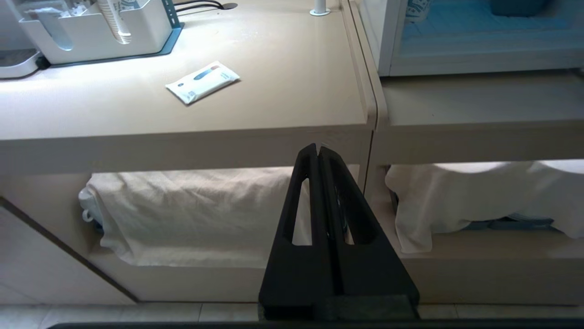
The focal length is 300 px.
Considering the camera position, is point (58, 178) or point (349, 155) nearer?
point (349, 155)

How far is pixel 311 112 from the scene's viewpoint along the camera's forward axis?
510mm

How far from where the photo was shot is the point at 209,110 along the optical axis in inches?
21.23

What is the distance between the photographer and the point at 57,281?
3.378 ft

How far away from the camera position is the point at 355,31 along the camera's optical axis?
0.68m

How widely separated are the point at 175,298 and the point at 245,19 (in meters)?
1.02

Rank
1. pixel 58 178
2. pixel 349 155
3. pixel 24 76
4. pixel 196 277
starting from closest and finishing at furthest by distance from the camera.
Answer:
pixel 349 155
pixel 24 76
pixel 58 178
pixel 196 277

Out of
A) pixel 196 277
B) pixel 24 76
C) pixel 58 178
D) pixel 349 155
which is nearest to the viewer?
pixel 349 155

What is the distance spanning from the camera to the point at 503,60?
50.7 centimetres

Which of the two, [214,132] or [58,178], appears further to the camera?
[58,178]

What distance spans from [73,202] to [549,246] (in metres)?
1.36

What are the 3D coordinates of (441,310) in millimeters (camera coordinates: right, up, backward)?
(552, -521, -1088)

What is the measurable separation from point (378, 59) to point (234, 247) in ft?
2.12

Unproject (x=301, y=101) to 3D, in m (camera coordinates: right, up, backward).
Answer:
(0.019, 0.120, -0.534)

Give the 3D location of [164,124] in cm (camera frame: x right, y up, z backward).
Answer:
(-22.4, 7.9, -52.5)

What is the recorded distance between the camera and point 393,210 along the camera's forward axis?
936 millimetres

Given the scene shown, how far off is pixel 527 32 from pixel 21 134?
0.93m

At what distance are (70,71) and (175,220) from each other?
1.517ft

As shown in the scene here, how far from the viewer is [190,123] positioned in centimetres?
51.8

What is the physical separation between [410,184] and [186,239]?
679 millimetres

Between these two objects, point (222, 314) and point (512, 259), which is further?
point (222, 314)

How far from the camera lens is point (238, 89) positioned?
58.1cm

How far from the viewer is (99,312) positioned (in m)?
1.21
